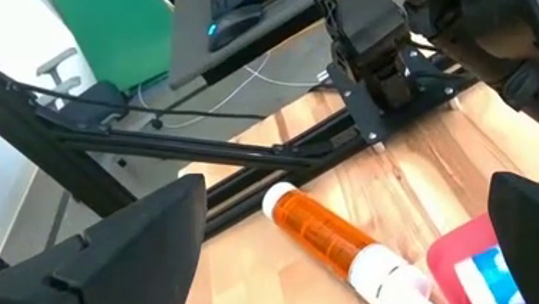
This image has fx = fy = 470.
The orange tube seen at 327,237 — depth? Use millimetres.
460mm
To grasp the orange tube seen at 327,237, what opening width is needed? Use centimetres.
4.9cm
